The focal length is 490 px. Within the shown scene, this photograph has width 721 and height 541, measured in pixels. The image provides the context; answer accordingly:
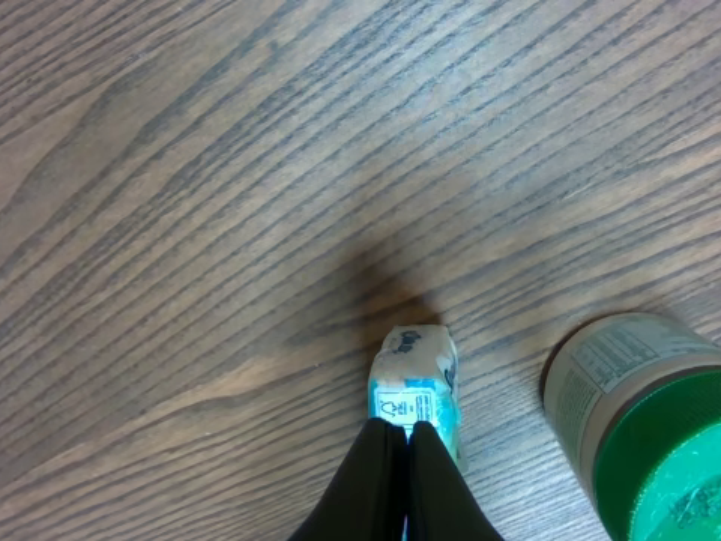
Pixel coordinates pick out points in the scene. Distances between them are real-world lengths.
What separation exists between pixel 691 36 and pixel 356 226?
0.140 metres

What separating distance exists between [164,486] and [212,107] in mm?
164

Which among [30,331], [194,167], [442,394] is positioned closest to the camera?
[442,394]

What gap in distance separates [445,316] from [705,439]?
0.101m

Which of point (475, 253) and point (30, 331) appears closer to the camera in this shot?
point (475, 253)

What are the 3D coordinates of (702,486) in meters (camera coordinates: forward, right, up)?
(0.110, 0.082, -0.052)

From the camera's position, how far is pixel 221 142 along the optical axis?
191 millimetres

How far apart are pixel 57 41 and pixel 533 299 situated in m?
0.207

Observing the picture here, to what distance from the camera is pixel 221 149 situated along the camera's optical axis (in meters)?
0.192

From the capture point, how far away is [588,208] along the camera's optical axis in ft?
0.590

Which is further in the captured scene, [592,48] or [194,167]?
[194,167]

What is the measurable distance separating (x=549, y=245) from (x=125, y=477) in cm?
20.8

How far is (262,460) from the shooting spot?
0.216 metres

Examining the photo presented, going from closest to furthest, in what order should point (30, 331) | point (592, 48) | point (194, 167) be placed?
point (592, 48), point (194, 167), point (30, 331)

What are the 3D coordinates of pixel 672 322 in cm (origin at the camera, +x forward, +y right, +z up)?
(16.6, 11.2, -1.9)

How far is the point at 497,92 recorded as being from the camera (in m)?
0.176

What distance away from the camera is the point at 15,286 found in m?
0.213

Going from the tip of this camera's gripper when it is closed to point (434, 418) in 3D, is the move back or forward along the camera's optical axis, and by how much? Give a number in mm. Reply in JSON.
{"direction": "forward", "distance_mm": 50}

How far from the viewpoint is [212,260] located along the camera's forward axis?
0.201 m

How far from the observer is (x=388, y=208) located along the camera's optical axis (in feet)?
0.619

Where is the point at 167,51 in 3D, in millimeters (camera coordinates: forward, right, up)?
(187, -71, 81)

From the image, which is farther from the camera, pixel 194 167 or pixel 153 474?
pixel 153 474

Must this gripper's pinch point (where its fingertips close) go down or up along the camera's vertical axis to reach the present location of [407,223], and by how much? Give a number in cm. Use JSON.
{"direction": "up", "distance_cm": 5.2}

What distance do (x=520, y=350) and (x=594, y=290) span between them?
0.123ft

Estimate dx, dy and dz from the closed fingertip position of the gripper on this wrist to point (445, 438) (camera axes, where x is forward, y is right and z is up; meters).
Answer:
(0.052, 0.019, -0.017)

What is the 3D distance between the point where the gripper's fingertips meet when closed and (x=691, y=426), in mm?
73

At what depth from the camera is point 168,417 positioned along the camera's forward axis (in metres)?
0.216
